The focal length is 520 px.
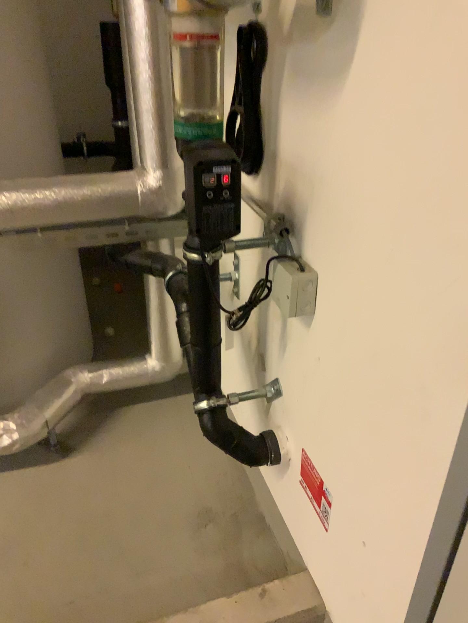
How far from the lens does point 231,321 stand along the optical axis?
99cm

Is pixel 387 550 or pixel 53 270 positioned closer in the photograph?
pixel 387 550

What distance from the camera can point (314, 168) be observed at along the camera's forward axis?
2.64 ft

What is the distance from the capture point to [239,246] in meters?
1.08

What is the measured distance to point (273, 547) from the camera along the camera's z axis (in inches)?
51.1

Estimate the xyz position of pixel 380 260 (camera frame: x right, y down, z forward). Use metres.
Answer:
(0.19, -0.06, 0.67)

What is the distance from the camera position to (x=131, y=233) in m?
1.36

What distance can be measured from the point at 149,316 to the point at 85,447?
18.0 inches

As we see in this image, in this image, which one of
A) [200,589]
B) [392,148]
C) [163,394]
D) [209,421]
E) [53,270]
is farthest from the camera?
[163,394]

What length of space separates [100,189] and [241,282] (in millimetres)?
370

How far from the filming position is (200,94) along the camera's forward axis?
825 millimetres

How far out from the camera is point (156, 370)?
5.48 ft

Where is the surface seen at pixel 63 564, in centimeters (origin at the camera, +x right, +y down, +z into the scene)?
(-41, 63, 127)

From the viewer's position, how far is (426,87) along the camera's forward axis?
20.6 inches

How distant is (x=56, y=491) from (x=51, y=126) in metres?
1.07

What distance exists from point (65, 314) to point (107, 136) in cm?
106

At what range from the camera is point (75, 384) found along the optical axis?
1.59m

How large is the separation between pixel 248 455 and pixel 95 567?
1.70ft

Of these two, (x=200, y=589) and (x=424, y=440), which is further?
(x=200, y=589)

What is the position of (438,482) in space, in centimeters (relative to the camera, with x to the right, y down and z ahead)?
(24, 20, 60)

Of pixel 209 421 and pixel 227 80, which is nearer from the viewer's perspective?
pixel 227 80

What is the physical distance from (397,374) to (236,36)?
734mm

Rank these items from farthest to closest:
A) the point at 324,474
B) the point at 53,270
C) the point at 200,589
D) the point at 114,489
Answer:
1. the point at 53,270
2. the point at 114,489
3. the point at 200,589
4. the point at 324,474
